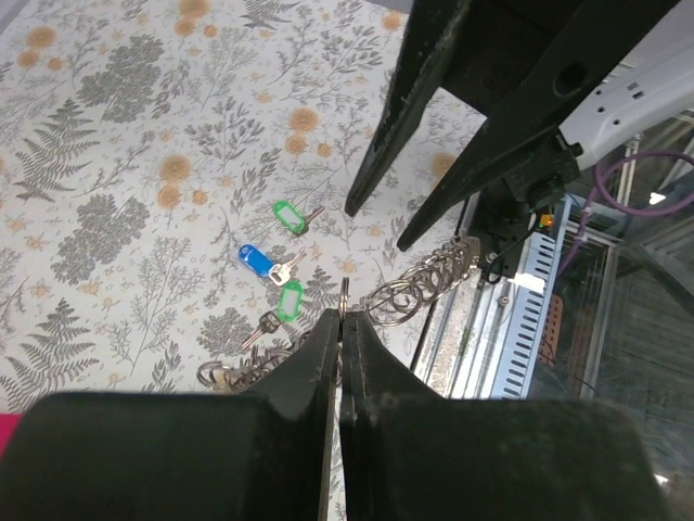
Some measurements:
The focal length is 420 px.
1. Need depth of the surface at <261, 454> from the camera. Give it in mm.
roughly 34 mm
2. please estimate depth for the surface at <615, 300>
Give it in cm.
roughly 106.1 cm
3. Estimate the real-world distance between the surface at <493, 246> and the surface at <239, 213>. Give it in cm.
roughly 32.0 cm
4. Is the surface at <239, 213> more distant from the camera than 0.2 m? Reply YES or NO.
YES
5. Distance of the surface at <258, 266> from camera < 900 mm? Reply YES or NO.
YES
